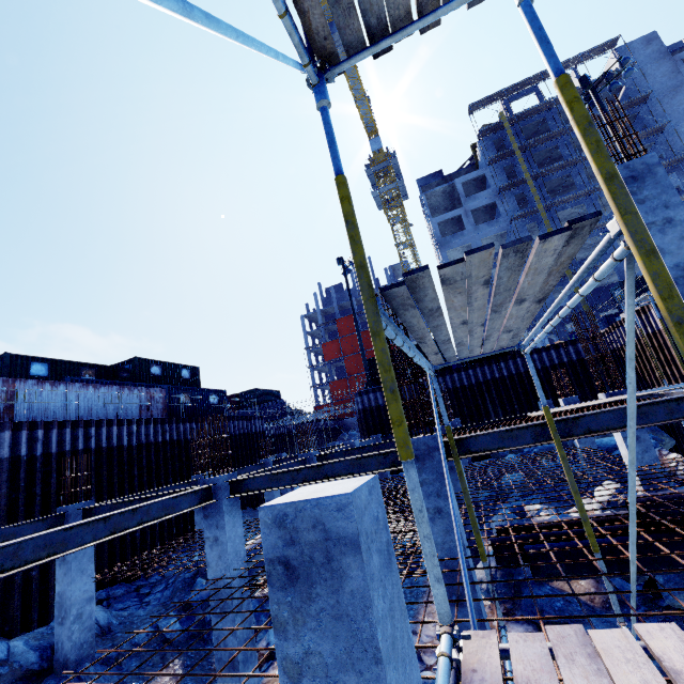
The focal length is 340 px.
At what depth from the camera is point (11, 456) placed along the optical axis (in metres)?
12.3

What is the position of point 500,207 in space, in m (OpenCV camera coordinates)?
(18.48, -15.61, 39.81)

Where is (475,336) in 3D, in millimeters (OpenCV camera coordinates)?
(1661, -73, 4270)

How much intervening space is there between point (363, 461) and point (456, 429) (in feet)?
17.4

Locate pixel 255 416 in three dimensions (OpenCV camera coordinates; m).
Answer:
(-6.66, 5.75, 26.48)

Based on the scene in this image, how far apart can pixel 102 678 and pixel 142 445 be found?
968 centimetres

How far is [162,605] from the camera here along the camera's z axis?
12.3 metres

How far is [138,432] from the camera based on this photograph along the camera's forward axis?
56.1ft

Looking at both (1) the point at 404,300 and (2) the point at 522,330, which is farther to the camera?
(2) the point at 522,330

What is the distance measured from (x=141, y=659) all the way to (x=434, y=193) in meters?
47.6

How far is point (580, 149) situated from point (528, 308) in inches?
2038

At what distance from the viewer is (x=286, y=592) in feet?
6.27

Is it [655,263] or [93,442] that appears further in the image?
[93,442]

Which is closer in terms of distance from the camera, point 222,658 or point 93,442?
point 222,658

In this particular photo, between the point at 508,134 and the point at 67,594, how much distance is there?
49.8 m

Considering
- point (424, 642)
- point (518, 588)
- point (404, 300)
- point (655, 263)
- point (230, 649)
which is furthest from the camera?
point (518, 588)

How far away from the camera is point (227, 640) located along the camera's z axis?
7160 millimetres

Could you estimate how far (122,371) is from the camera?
78.9 feet

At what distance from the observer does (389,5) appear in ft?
8.04

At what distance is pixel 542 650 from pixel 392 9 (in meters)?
3.98

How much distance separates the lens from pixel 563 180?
130ft

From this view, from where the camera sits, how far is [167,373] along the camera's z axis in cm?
2600

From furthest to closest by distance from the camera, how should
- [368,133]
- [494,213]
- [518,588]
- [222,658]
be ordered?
[368,133] → [494,213] → [518,588] → [222,658]
